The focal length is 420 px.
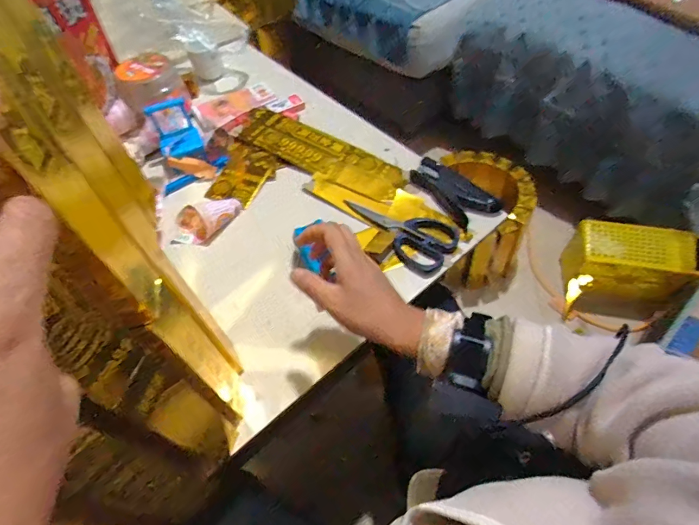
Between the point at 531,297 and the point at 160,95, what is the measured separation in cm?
97.6

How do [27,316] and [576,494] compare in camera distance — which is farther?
[576,494]

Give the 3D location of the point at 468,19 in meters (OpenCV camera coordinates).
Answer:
(0.344, -0.695, 1.195)

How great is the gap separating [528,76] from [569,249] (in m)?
0.473

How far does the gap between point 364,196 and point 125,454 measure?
467 millimetres

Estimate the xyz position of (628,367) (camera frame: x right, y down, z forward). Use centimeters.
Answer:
(23.0, 8.7, 33.4)

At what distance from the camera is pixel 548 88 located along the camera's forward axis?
1082 millimetres

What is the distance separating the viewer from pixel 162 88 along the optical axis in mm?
789

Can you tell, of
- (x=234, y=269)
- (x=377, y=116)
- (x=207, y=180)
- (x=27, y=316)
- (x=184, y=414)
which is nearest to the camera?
(x=27, y=316)

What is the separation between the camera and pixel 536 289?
43.67 inches

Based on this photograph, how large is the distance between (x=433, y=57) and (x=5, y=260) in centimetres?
131.1

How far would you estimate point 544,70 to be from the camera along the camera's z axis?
41.52 inches

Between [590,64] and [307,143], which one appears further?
[590,64]

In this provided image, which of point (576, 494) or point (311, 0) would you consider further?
point (311, 0)

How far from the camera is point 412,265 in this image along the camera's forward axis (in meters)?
0.599

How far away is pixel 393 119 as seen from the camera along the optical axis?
149.1 cm

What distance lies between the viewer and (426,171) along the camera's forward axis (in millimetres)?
675

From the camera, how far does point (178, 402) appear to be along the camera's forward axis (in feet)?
1.232

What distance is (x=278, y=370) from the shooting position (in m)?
0.532

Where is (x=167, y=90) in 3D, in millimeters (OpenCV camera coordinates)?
(-328, -312, 794)

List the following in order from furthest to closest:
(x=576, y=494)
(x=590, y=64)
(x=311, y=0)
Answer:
(x=311, y=0)
(x=590, y=64)
(x=576, y=494)

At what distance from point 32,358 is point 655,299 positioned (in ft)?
3.827

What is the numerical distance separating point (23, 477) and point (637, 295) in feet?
3.819
